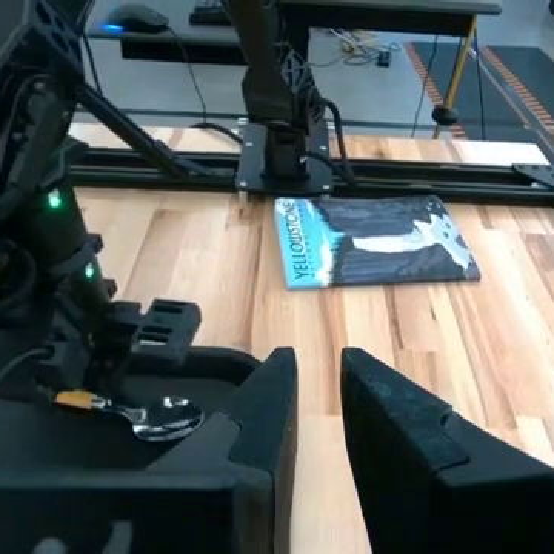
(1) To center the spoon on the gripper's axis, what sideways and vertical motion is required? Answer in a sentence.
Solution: You point straight at the spoon after moving 4.0 in to the left and 7.8 in down.
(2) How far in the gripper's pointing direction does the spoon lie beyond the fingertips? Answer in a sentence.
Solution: The forward offset of the spoon from the gripper's fingertips along the gripper's pointing direction is 9.7 in.
